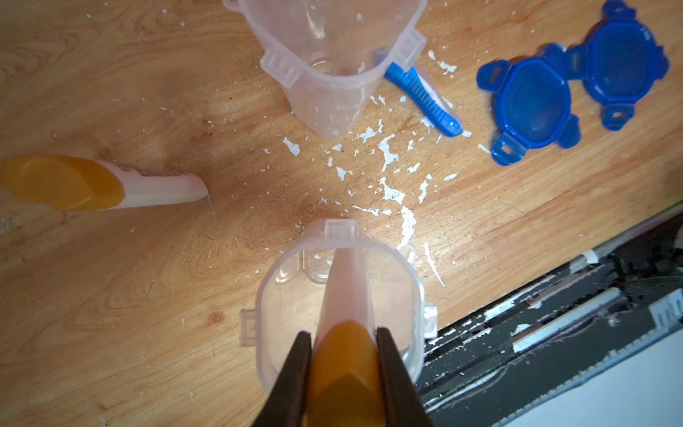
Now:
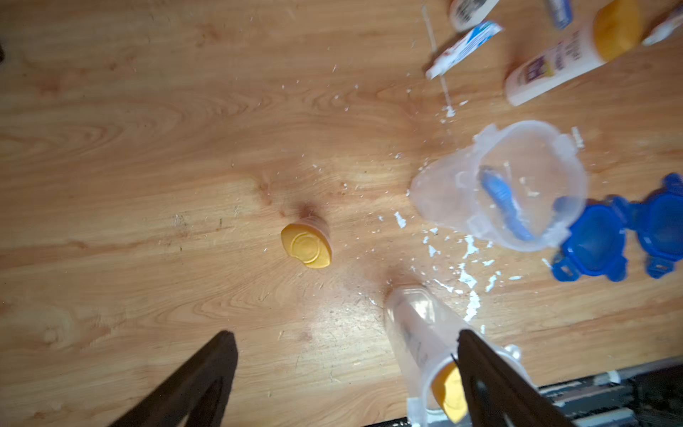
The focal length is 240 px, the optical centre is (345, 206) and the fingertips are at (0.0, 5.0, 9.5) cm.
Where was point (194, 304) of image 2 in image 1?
[64, 320]
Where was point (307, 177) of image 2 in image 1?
[157, 125]
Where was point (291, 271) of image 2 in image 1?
[174, 247]
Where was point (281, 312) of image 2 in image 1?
[177, 299]
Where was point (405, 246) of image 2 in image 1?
[307, 177]
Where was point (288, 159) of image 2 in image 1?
[125, 109]
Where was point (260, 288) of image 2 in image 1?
[141, 277]
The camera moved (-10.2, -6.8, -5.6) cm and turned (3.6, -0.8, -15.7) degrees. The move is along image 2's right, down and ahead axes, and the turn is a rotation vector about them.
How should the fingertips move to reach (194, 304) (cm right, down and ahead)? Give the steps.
Match in image 1: (64, 320)
Lens distortion: small
Without the rotation = (64, 320) rotated by (-3.6, 0.8, 15.7) degrees = (44, 255)
Parallax in x = 44 - 194 = -150 px
Pixels from centre = 44 - 345 = -301 px
Depth = (focal length * move right - pixels from centre * move ahead) / parallax = (240 * (-10.2) - (-301) * (-5.6)) / (-150) = (-2448 - 1685.6) / (-150) = -4133.6 / (-150) = 27.6 cm
Right of the camera ~ -17.5 cm
Down from the camera ~ 10.6 cm
Offset = (right, down, depth) - fingertips = (-17.5, 10.6, 27.6) - (0.0, 5.0, 9.5) = (-17.5, 5.6, 18.1) cm
Would the fingertips close on that exact spot? no
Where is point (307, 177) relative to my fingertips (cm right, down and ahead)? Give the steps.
Match in image 1: (157, 125)
Lens distortion: small
Without the rotation = (157, 125) rotated by (-3.6, 0.8, 15.7) degrees = (193, 97)
Parallax in x = 193 - 307 = -114 px
Pixels from centre = 193 - 345 = -152 px
Depth = (focal length * move right - pixels from centre * move ahead) / parallax = (240 * (-10.2) - (-152) * (-5.6)) / (-114) = (-2448 - 851.2) / (-114) = -3299.2 / (-114) = 28.9 cm
Right of the camera ~ -4.6 cm
Down from the camera ~ -3.3 cm
Offset = (right, down, depth) - fingertips = (-4.6, -3.3, 28.9) - (0.0, 5.0, 9.5) = (-4.6, -8.3, 19.4) cm
Would the fingertips close on that exact spot? no
